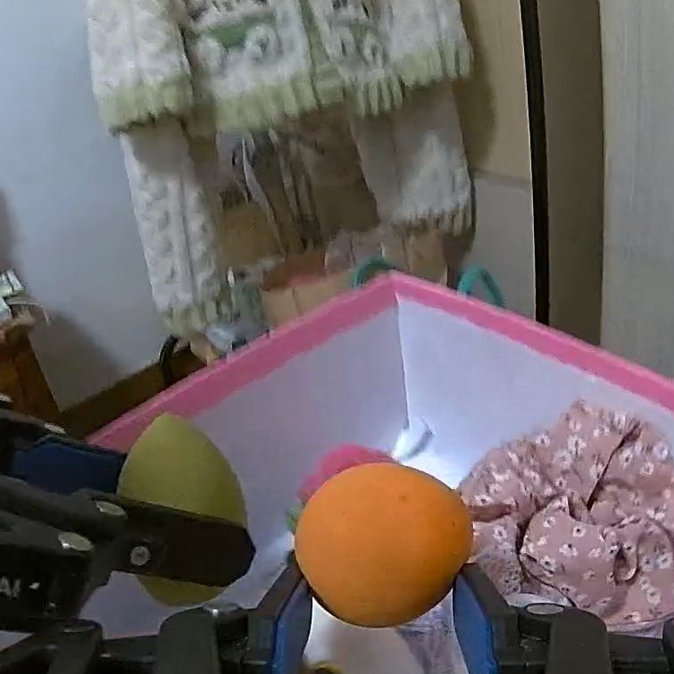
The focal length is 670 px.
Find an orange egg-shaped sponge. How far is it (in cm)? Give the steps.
Position in the image: (383, 533)
Edge pixels: (334, 615), (423, 472)
Span in the image = √((423 - 334)² + (615 - 472)²) = 168 px
True span ≈ 3.5 cm
Distance = focal length · true span / span in the image = 670 · 3.5 / 168 = 14.0 cm
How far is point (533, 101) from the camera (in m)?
0.629
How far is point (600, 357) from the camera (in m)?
0.241
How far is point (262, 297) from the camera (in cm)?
110.1
